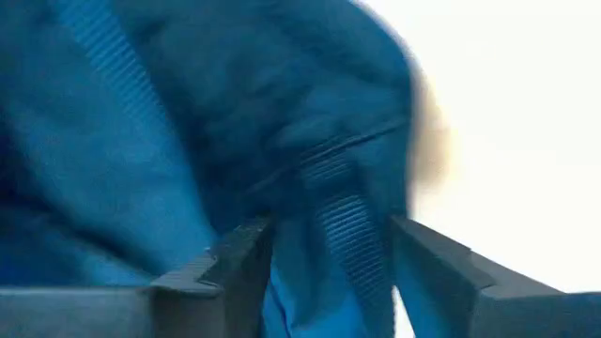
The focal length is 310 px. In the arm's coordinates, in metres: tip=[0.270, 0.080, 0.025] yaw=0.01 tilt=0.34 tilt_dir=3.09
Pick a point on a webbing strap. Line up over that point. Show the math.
Webbing strap: at (347, 225)
Going straight down, the gripper lands at: (330, 225)
Error right in the picture ≈ 0.006 m
Error up in the picture ≈ 0.000 m
Picture right, in the arm's axes = (cos(yaw), sin(yaw)) = (cos(0.01), sin(0.01)) = (1.000, 0.010)
Picture up, in the arm's axes = (-sin(yaw), cos(yaw)) = (-0.010, 1.000)
Move = error right × picture right + error up × picture up = 0.006 × (1.000, 0.010) + 0.000 × (-0.010, 1.000) = (0.006, 0.000) m
Goal = tip + move = (0.270, 0.080) + (0.006, 0.000) = (0.276, 0.080) m
Distance to move = √(0.006² + 0.000²) = 0.006 m
Lined up to begin with (within 0.02 m)? 0.006 < 0.02, so yes
